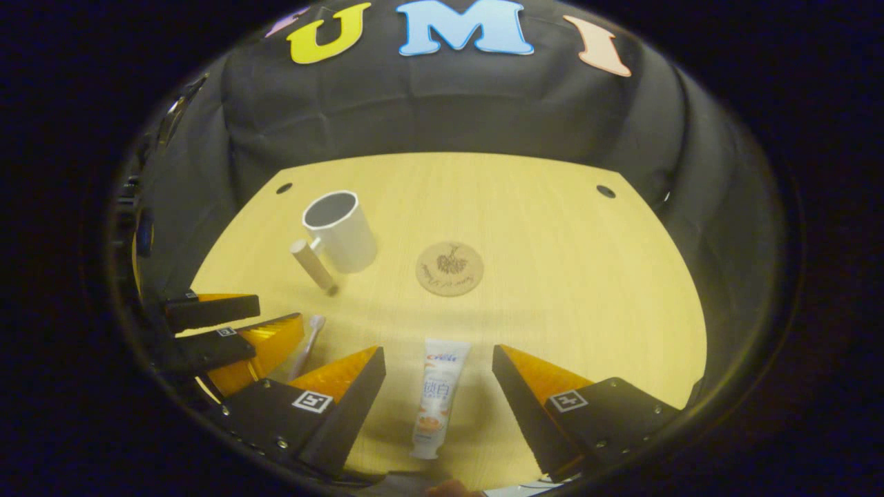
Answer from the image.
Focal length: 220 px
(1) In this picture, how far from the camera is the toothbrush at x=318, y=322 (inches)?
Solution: The depth of the toothbrush at x=318, y=322 is 8.6 inches.
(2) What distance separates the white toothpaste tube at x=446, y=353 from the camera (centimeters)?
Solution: The distance between the lens and the white toothpaste tube at x=446, y=353 is 18.3 centimeters.
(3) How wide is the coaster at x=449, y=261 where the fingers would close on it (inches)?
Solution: In reality, the coaster at x=449, y=261 is 3.3 inches wide.
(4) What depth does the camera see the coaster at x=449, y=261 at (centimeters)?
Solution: The camera is separated from the coaster at x=449, y=261 by 28.4 centimeters.
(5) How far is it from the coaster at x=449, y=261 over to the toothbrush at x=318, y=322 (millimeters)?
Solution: The Euclidean distance from the coaster at x=449, y=261 to the toothbrush at x=318, y=322 measures 186 millimeters.
